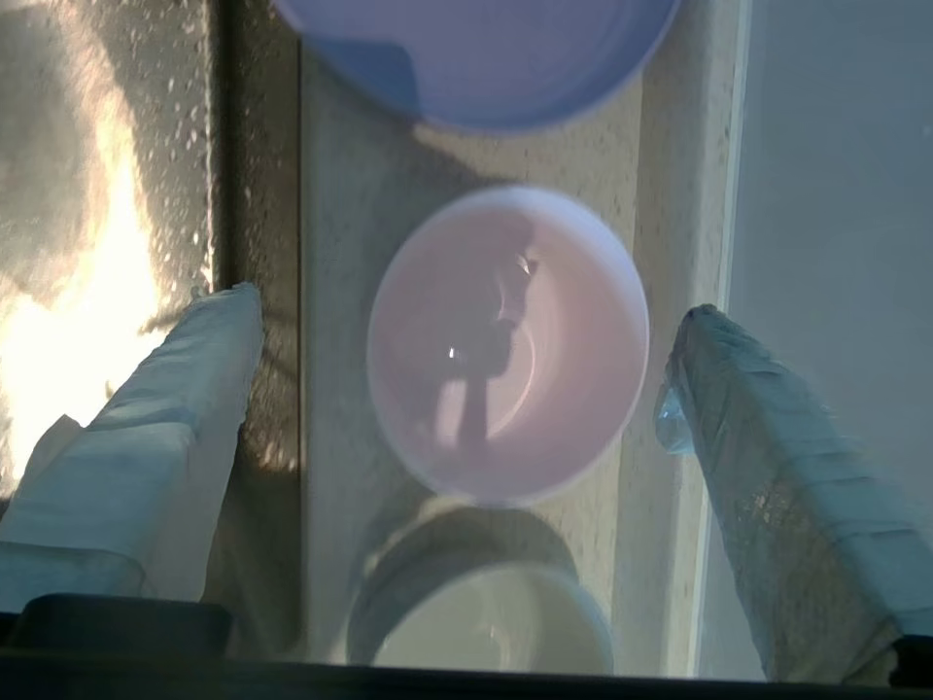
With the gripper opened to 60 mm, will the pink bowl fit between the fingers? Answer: no
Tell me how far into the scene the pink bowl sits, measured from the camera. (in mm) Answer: 296
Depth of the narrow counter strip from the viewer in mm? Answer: 265
